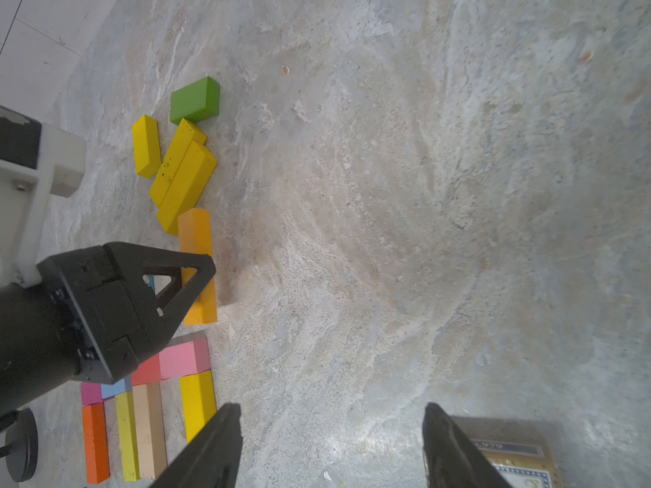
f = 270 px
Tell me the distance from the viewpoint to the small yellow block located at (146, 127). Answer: Depth: 32.0 cm.
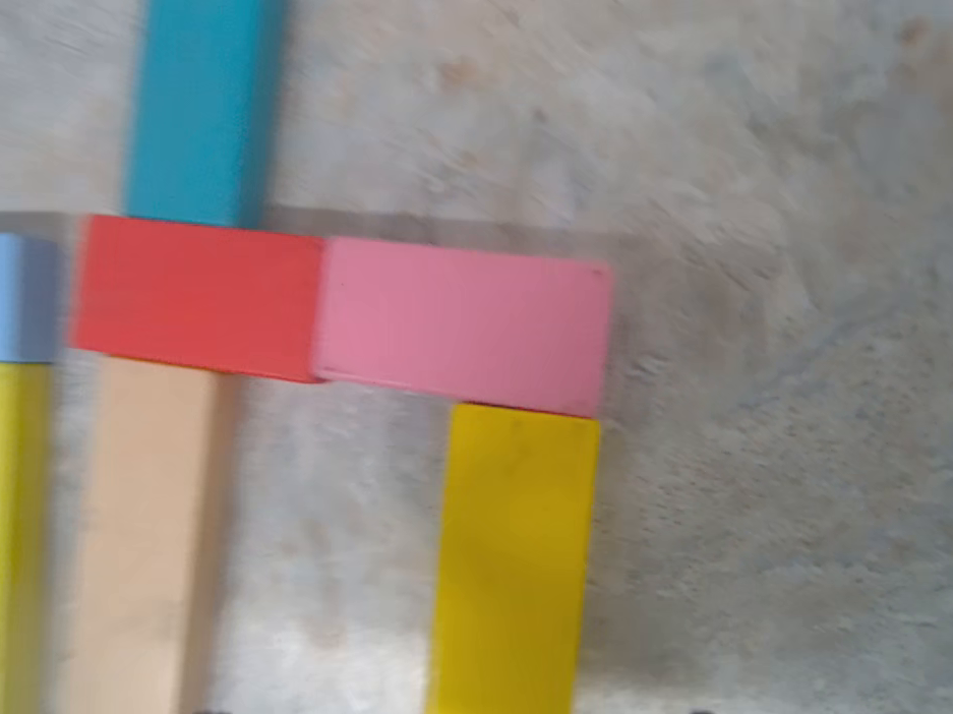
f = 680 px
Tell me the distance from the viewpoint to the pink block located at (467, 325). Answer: Depth: 14.0 cm.
